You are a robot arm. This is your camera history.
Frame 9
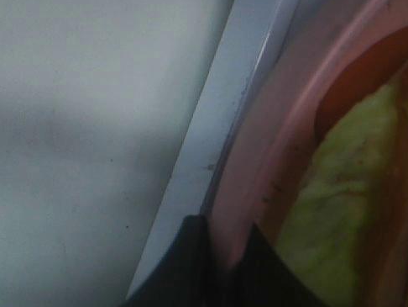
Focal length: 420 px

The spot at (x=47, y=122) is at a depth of 0.16 m.
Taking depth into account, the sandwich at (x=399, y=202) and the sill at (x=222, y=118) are 0.06 m apart.
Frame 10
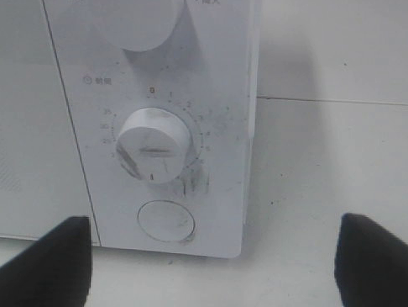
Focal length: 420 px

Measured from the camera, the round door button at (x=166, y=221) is 0.26 m away.
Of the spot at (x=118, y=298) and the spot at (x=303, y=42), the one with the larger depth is the spot at (x=303, y=42).
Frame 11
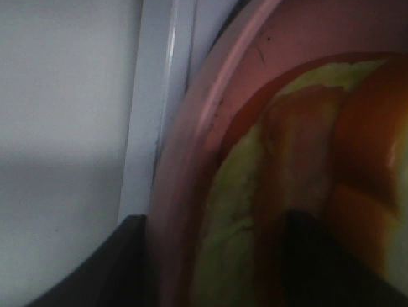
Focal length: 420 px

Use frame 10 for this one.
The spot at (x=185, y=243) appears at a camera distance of 0.27 m.
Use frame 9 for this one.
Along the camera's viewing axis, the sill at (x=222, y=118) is 0.14 m out.
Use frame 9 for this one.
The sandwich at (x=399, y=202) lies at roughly 0.13 m from the camera.
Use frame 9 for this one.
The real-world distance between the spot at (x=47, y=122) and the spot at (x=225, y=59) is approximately 0.07 m.
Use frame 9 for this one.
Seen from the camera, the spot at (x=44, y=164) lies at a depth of 0.16 m.
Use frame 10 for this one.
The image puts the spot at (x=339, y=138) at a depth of 0.42 m.
